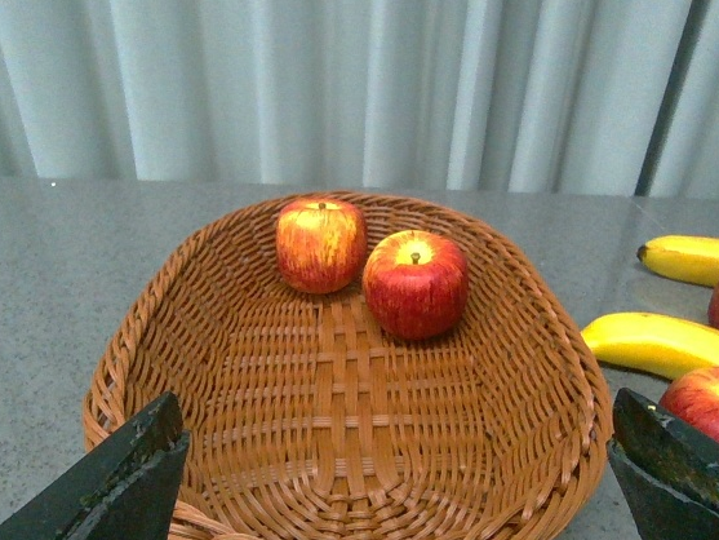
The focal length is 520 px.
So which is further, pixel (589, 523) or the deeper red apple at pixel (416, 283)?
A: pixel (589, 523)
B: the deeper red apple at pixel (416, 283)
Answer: B
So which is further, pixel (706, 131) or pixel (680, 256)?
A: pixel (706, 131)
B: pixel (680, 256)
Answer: A
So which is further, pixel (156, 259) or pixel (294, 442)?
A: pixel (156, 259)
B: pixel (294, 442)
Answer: A
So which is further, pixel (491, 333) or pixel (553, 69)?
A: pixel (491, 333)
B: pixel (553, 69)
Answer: B
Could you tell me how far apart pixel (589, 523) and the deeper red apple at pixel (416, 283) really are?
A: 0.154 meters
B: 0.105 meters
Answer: A
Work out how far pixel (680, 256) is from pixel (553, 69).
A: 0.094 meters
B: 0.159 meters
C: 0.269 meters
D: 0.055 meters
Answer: C
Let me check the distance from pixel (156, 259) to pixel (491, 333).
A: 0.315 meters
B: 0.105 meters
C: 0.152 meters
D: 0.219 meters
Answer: A
